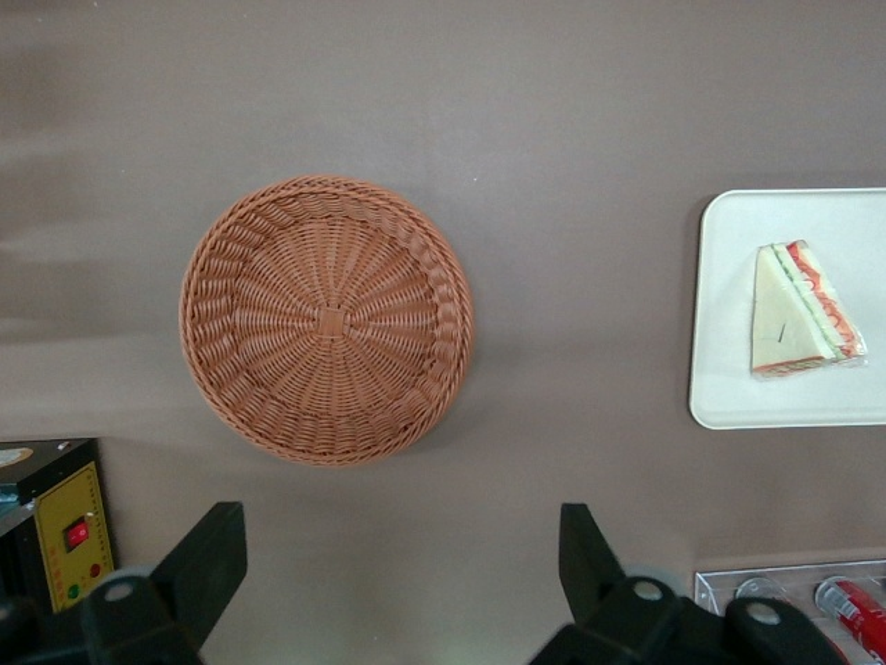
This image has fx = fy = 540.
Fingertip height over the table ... 0.432 metres
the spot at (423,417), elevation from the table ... 0.052 metres
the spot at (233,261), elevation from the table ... 0.024 metres
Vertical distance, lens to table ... 0.583 metres
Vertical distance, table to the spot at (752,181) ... 0.000 metres
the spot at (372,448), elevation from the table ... 0.050 metres
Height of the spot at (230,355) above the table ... 0.019 metres
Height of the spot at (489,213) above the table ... 0.000 metres
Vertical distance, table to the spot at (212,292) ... 0.034 metres
